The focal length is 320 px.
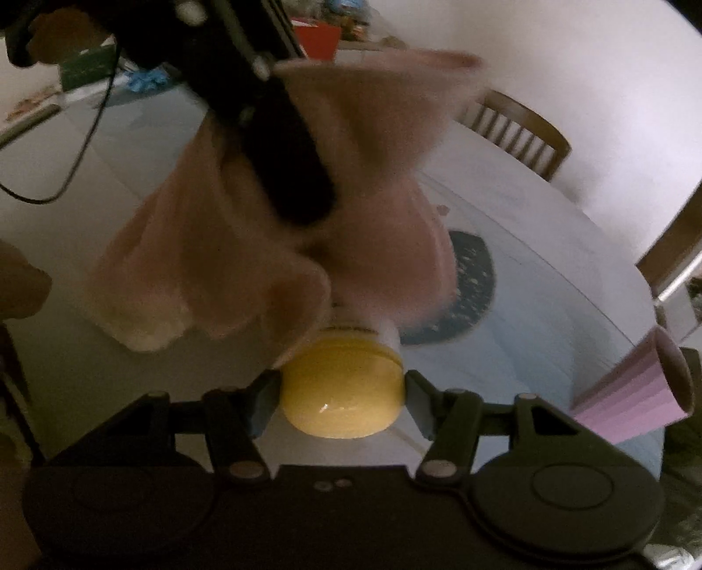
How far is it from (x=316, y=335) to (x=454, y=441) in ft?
0.243

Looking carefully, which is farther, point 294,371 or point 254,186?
point 294,371

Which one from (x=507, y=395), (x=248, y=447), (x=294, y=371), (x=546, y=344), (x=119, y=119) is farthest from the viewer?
(x=119, y=119)

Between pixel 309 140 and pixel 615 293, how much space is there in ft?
1.639

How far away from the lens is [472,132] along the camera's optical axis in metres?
0.564

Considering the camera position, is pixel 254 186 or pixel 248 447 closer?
pixel 248 447

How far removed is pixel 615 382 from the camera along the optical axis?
6.96 inches

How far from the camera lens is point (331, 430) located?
0.411ft

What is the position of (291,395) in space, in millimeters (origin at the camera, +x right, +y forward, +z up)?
(-20, 124, -38)

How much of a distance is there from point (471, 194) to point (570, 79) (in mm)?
988

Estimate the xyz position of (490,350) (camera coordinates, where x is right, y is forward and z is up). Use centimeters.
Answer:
(11.8, 24.1, -4.0)

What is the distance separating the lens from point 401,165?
0.247 feet

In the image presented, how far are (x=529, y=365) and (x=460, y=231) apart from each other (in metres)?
0.158

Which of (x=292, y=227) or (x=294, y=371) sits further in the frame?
(x=294, y=371)

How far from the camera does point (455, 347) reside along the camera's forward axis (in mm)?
234

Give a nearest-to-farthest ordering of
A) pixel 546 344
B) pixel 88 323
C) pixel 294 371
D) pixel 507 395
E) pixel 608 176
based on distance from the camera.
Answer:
pixel 294 371
pixel 88 323
pixel 507 395
pixel 546 344
pixel 608 176

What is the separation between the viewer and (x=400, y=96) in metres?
0.063

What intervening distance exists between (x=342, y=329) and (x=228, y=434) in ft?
0.231

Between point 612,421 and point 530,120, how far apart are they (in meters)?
1.151

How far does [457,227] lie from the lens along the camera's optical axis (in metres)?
0.331

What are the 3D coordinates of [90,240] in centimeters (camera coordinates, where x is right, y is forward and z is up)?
(-21.3, 21.0, 5.0)

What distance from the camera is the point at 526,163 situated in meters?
1.049

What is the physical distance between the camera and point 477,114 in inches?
40.75
